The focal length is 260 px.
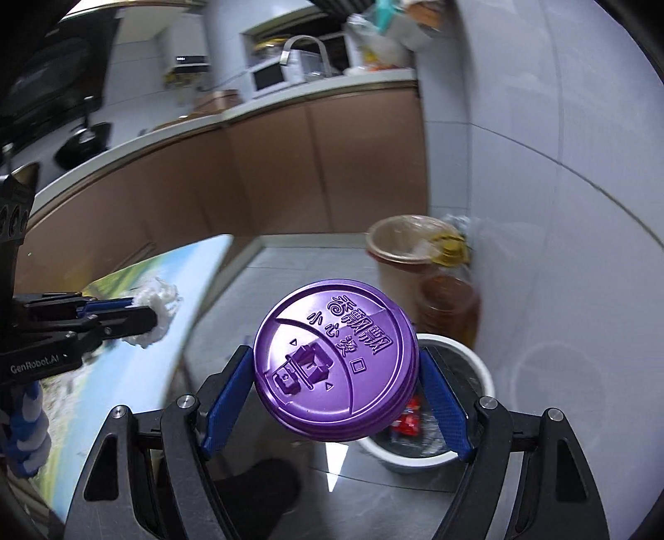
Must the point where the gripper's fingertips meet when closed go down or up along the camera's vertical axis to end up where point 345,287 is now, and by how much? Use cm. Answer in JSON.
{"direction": "up", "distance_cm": 3.4}

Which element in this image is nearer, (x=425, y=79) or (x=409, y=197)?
(x=425, y=79)

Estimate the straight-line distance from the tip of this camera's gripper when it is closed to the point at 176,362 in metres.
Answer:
0.221

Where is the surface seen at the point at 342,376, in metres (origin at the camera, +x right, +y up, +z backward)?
(0.002, -0.038, -0.099)

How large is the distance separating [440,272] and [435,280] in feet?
0.085

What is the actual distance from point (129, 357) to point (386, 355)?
348 mm

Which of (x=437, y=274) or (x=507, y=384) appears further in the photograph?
(x=437, y=274)

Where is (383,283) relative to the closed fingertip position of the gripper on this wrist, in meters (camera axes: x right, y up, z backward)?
(0.143, 0.033, -0.652)

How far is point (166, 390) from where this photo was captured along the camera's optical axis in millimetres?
209

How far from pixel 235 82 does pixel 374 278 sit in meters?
1.636

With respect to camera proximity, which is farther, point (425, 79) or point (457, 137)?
point (457, 137)

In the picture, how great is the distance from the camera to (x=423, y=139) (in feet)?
2.696

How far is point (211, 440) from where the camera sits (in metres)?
0.060

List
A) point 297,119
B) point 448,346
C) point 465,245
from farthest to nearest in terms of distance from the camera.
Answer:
point 297,119
point 465,245
point 448,346

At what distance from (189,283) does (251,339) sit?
0.555 m

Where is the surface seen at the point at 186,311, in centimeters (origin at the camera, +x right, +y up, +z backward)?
(-20.6, -4.0, -30.8)

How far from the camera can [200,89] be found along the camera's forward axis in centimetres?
126.9

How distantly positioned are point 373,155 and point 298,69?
0.866 metres

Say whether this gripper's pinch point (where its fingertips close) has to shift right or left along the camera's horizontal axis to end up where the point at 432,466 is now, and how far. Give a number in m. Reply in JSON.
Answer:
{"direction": "right", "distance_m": 0.132}

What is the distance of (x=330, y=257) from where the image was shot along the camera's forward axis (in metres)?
1.222

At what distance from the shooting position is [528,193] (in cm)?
26.3

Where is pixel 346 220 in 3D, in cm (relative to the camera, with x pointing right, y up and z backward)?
(4.6, 28.6, -116.2)

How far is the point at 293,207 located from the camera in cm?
120.1

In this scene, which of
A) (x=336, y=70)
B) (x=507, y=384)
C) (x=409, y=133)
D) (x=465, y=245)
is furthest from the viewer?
(x=336, y=70)

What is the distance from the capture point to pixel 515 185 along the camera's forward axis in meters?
0.309

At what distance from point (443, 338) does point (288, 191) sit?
3.253ft

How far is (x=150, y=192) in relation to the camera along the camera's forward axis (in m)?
0.712
